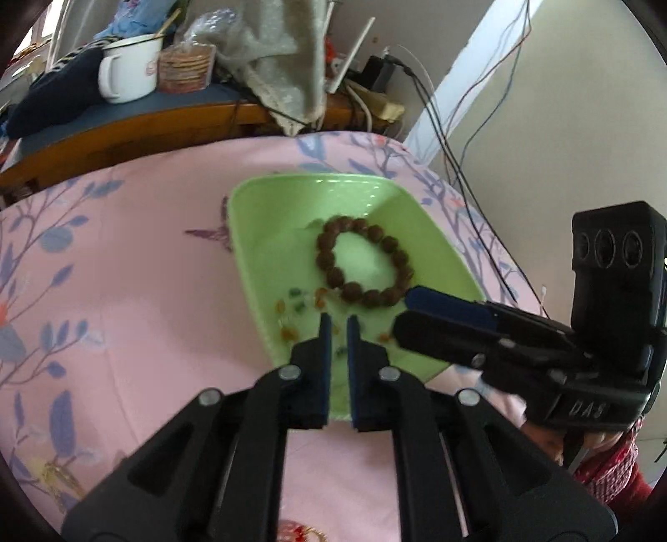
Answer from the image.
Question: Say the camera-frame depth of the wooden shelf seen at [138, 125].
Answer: 20.0 cm

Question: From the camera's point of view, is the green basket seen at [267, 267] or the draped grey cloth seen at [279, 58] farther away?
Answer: The draped grey cloth

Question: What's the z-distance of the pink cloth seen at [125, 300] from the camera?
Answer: 13.4 cm

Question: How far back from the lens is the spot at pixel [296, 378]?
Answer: 7.3 cm

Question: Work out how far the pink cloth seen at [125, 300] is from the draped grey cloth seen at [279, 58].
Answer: 32.1 cm

